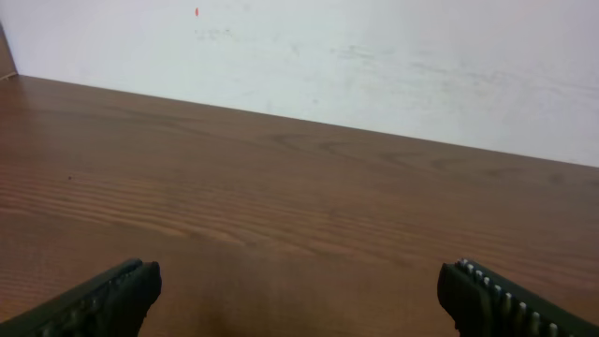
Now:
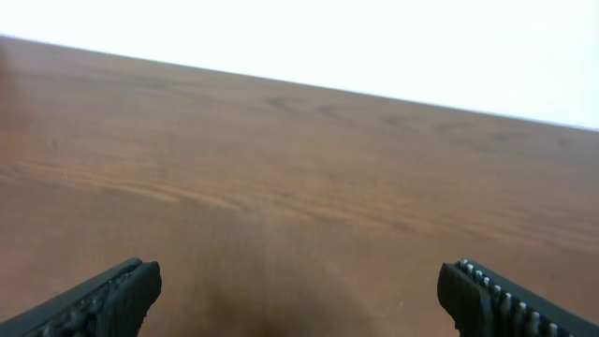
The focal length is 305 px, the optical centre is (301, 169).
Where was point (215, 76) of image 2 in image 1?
[221, 113]
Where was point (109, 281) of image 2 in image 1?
on the gripper
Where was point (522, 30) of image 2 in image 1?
[510, 73]
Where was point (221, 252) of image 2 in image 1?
[226, 287]
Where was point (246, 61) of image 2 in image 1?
[251, 99]
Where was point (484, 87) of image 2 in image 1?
[477, 124]
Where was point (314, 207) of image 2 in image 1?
[315, 242]
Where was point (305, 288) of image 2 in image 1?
[307, 324]
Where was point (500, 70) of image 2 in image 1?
[491, 109]
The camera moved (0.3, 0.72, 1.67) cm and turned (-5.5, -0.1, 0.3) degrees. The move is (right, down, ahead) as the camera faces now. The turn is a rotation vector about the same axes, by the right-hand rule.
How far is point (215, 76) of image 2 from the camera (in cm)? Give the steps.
Same point in image 1: (221, 113)
Lens distortion: small
Without the rotation = (221, 113) rotated by (5.5, 0.1, -0.3) degrees = (219, 83)
Parallax in y = 83 - 76 = 7 px, too small to triangulate
Estimated depth ≈ 55.1 cm
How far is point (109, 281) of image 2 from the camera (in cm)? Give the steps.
Same point in image 1: it moves with the camera, so can't triangulate
Estimated depth ≈ 7.4 cm
